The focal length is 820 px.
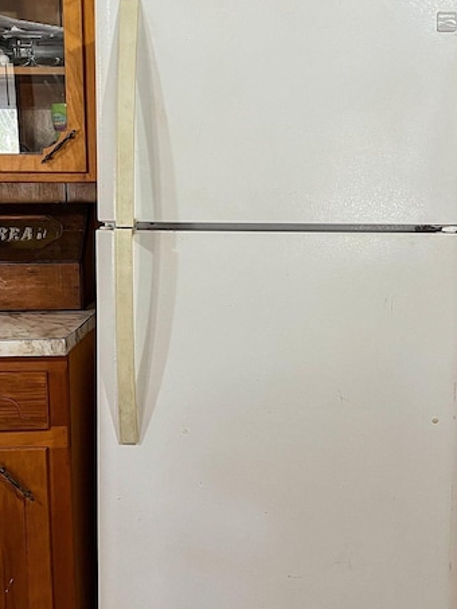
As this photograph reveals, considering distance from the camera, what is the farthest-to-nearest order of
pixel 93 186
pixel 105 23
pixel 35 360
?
pixel 93 186 → pixel 35 360 → pixel 105 23

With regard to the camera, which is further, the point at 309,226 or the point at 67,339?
the point at 67,339

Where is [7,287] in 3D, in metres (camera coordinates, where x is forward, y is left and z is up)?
(2.13, 0.56, 0.05)

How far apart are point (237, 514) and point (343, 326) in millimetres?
439

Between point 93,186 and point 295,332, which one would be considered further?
point 93,186

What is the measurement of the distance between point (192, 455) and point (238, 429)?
104mm

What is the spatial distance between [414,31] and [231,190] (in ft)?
1.51

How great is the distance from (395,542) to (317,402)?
34 centimetres

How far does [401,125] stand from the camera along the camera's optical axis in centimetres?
154

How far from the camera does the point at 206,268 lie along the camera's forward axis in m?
1.59

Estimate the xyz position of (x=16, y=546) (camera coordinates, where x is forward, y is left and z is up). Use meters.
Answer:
(1.94, 0.48, -0.55)

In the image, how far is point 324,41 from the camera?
5.01 ft

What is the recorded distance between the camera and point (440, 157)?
155 cm

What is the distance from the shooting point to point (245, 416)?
1646 mm

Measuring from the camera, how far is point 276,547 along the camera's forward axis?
1692 millimetres

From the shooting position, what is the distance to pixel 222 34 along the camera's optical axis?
5.01 ft

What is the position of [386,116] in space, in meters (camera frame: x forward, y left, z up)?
(1.54, -0.30, 0.36)

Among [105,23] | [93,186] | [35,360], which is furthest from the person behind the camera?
[93,186]

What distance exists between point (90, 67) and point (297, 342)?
947 millimetres

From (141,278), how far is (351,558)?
71 cm

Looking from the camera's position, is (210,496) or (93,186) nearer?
(210,496)

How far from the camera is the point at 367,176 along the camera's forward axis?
156cm

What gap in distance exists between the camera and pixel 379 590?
170 cm
